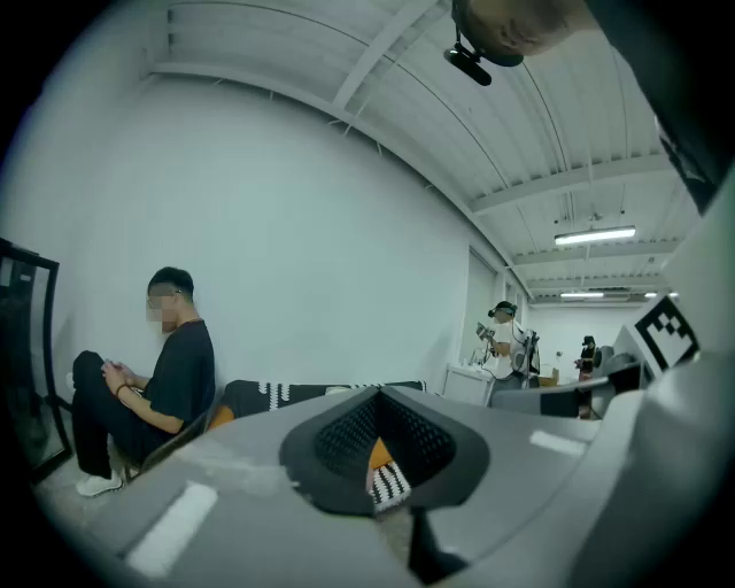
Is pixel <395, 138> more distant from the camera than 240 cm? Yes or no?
no
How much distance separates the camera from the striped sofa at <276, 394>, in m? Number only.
0.818
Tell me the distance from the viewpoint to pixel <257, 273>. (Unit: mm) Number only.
848
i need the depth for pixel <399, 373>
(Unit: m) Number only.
1.349
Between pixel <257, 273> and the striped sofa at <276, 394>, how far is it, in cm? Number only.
67.3
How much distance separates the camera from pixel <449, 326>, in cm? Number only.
174.1
